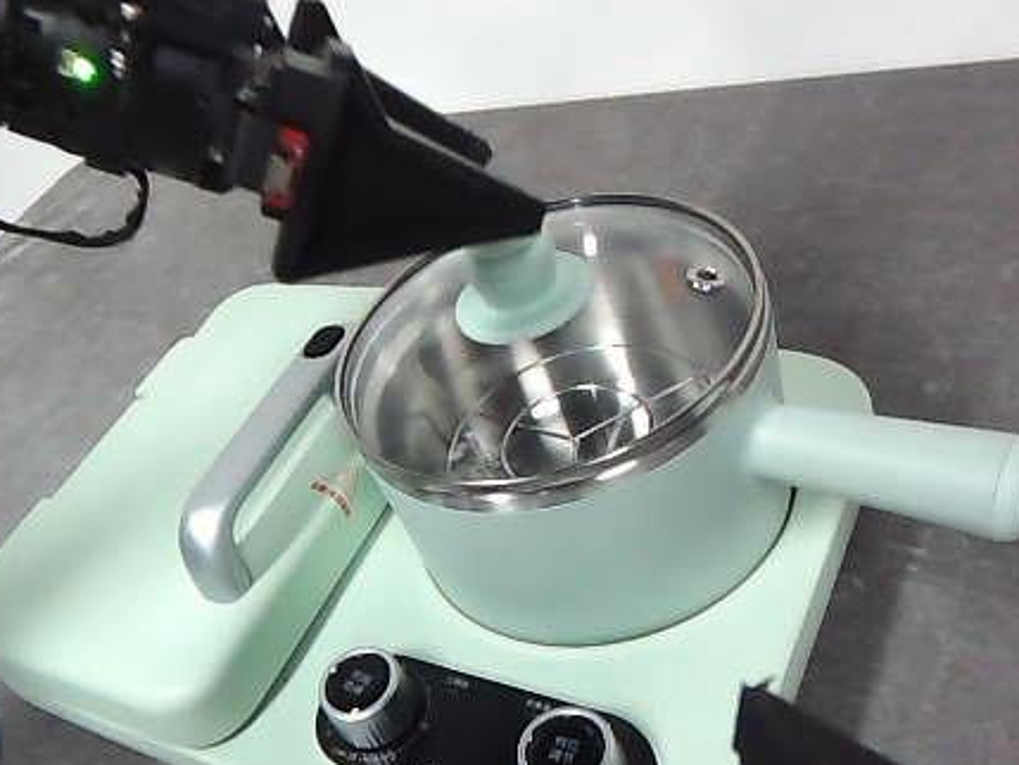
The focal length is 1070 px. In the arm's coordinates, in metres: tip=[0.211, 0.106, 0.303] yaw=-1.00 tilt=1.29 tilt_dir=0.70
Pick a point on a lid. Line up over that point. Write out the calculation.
Lid: pixel (466, 424)
Where the gripper would land: below the picture
Gap right in the picture: about -0.020 m
Gap up in the picture: about 0.241 m
Picture right, in the arm's axes = (cos(yaw), sin(yaw)) = (cos(-1.00), sin(-1.00)) = (0.540, -0.841)
Picture up, in the arm's axes = (-sin(yaw), cos(yaw)) = (0.841, 0.540)
Move = gap right * picture right + gap up * picture up = -0.020 * (0.540, -0.841) + 0.241 * (0.841, 0.540) = (0.192, 0.147) m
Goal = tip + move = (0.211, 0.106) + (0.192, 0.147) = (0.403, 0.253) m
Length of the move = sqrt(0.192^2 + 0.147^2) = 0.242 m
Lined up to begin with (within 0.02 m)? 0.242 >= 0.02, so no
